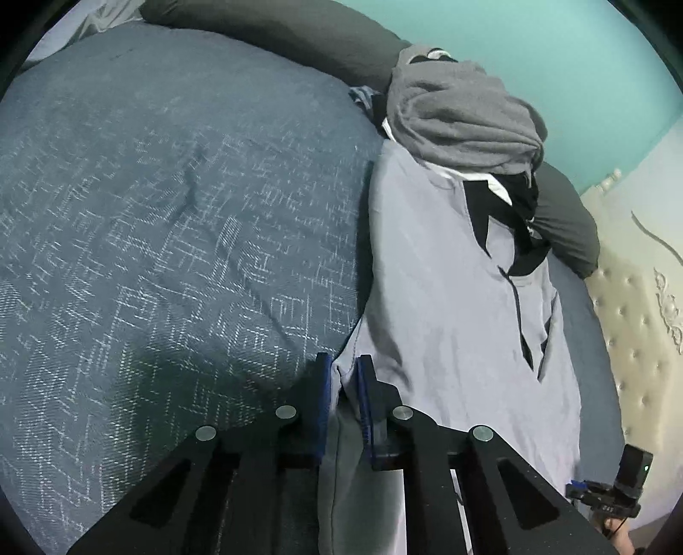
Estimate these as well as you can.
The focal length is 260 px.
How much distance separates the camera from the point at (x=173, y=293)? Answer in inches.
Around 4.8 in.
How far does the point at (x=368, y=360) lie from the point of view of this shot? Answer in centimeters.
Looks like 12.0 cm.
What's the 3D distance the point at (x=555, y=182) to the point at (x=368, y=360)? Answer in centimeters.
About 99.0 cm.
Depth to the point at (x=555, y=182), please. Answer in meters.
Close to 0.644 m.
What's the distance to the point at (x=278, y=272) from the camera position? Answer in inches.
That's 6.3 in.
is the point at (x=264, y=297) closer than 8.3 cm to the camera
no
